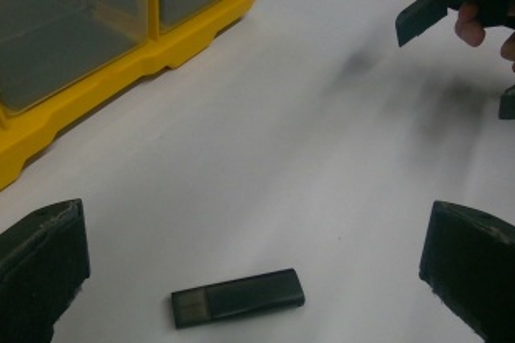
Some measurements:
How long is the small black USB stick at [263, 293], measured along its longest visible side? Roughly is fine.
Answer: The object referred to as the small black USB stick at [263, 293] is roughly 2 inches long.
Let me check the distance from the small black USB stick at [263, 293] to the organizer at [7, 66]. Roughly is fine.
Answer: The distance of the small black USB stick at [263, 293] from the organizer at [7, 66] is about 6 inches.
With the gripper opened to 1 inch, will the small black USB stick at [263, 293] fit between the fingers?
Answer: yes
